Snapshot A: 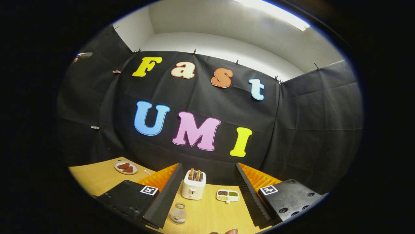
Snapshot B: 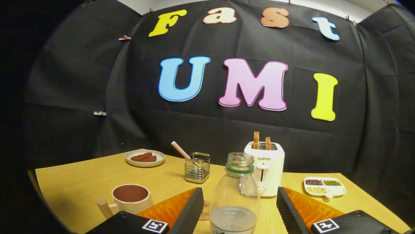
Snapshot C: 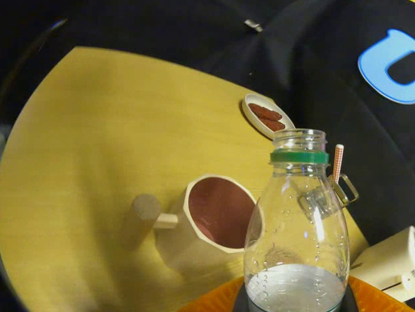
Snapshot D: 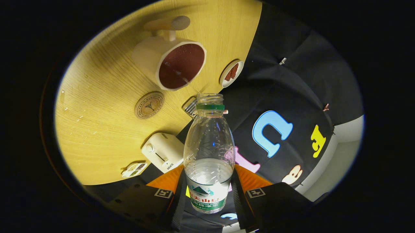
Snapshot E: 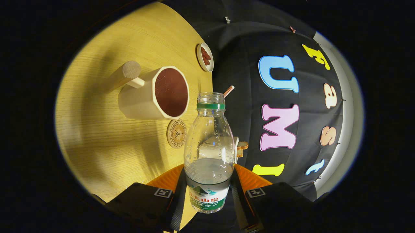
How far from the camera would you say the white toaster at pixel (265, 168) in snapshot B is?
It's about 34.5 centimeters away.
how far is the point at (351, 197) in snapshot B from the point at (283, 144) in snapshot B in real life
Estimated: 44.6 centimeters.
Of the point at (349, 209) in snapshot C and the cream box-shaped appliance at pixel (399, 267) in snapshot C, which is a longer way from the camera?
The point at (349, 209) in snapshot C is further.
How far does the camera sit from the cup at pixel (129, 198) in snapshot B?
About 22.6 centimeters from the camera.
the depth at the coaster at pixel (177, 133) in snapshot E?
Looks like 28.4 centimeters.
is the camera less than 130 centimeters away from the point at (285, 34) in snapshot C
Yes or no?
yes
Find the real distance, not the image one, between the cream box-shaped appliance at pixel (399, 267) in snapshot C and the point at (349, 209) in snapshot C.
They're about 41.0 centimeters apart.
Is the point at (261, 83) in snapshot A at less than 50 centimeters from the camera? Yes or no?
no
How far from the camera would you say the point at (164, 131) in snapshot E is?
About 24.2 centimeters.
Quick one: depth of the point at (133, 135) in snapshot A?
Somewhere near 75.9 centimeters.
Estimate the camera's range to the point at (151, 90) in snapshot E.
It's roughly 9.6 centimeters from the lens.
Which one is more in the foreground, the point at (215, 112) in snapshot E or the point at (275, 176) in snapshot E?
The point at (215, 112) in snapshot E, it seems.
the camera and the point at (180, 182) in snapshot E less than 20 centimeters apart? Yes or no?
yes
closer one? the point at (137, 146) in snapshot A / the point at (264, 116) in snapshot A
The point at (137, 146) in snapshot A is nearer.
